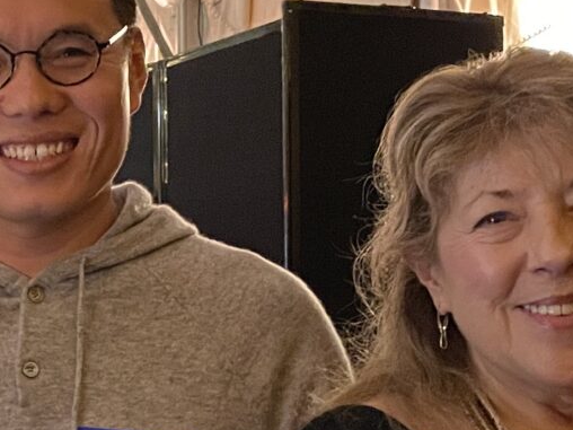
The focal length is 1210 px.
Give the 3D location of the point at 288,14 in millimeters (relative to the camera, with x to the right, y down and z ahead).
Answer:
(3, -387, 2321)

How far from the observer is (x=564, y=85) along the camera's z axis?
4.06ft

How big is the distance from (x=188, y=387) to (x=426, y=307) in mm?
270

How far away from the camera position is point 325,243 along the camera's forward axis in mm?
2402

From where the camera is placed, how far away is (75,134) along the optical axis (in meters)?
1.28

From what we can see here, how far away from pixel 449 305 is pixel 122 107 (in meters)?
0.41

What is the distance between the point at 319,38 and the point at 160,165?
0.63 meters

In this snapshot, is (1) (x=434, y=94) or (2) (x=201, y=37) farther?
(2) (x=201, y=37)

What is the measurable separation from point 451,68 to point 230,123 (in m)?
1.27

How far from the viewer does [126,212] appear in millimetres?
1384

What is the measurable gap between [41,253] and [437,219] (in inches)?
17.2

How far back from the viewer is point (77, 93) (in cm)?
128

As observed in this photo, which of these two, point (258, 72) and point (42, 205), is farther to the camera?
point (258, 72)

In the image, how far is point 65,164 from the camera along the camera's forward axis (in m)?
1.28

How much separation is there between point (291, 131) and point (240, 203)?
0.25 meters

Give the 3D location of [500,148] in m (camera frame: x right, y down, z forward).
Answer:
(0.21, -0.07, 1.21)

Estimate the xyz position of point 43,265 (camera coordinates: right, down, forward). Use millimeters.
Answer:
(-267, 55, 1339)

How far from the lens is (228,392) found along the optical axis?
4.31ft

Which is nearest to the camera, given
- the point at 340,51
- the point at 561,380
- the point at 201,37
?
the point at 561,380

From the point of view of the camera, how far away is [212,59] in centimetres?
260

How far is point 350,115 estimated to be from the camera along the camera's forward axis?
7.88 ft

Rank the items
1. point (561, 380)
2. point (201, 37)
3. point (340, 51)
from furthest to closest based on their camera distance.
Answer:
1. point (201, 37)
2. point (340, 51)
3. point (561, 380)
